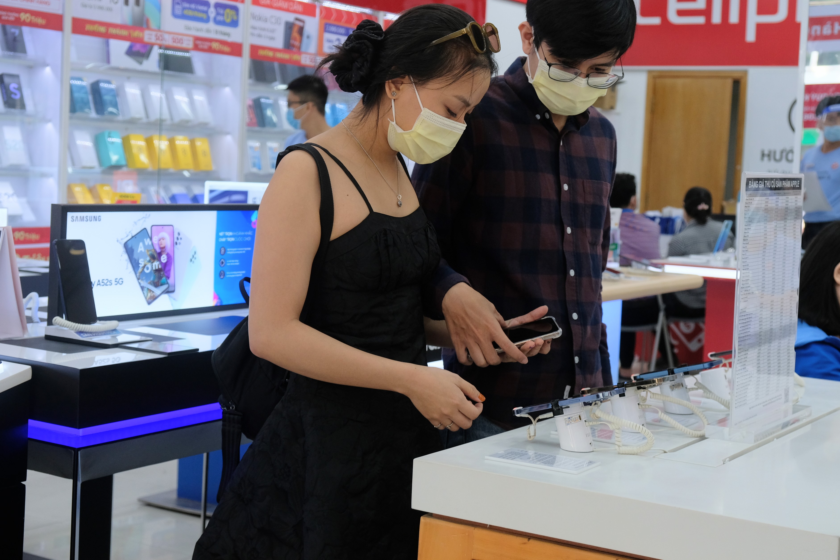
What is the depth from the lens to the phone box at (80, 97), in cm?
588.0
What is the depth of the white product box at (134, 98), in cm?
616.2
